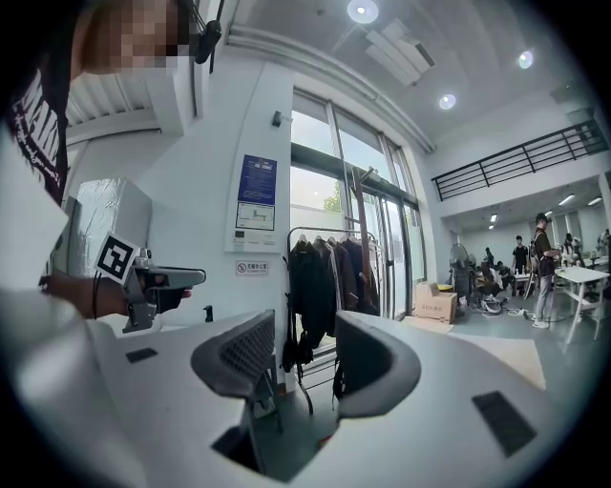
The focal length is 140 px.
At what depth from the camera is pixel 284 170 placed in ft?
4.066

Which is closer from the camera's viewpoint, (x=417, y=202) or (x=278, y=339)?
(x=278, y=339)

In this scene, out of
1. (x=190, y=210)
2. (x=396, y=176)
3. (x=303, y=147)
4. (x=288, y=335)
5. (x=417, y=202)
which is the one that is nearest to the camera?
(x=190, y=210)

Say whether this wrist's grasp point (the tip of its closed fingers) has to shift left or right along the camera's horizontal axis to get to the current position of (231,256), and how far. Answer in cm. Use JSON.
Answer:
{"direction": "left", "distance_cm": 53.0}

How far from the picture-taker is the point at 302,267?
107.2 centimetres

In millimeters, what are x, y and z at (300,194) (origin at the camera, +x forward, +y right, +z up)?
(1708, -61, 582)

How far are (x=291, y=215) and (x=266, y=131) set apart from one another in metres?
0.942

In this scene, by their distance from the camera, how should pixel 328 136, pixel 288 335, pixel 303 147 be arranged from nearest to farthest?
pixel 288 335 → pixel 303 147 → pixel 328 136

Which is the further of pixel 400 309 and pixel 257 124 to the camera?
pixel 400 309

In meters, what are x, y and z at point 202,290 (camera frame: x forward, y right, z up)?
(0.868, -0.724, -0.340)

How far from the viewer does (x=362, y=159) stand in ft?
8.241

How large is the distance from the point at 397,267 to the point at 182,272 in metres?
2.944

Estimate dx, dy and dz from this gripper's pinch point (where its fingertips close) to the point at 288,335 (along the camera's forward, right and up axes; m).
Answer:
(0.908, -0.122, -0.686)

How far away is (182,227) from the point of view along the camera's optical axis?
2.799 feet

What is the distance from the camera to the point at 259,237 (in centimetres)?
106.4

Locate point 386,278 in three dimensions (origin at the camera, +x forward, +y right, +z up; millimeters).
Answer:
(2147, 1328, -599)

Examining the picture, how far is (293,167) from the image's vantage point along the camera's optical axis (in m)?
1.728

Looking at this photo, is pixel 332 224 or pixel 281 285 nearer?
pixel 281 285

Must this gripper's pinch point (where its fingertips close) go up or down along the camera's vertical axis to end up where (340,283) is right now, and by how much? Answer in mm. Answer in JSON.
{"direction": "down", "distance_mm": 238}

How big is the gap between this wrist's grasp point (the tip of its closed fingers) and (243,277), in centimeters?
102.0

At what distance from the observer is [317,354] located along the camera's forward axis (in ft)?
4.777

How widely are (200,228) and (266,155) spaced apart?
84.6cm

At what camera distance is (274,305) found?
105.5 cm

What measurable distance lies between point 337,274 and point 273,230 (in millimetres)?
597

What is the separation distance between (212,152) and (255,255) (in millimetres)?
958

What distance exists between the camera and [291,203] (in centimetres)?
163.4

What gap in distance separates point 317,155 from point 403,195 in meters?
2.248
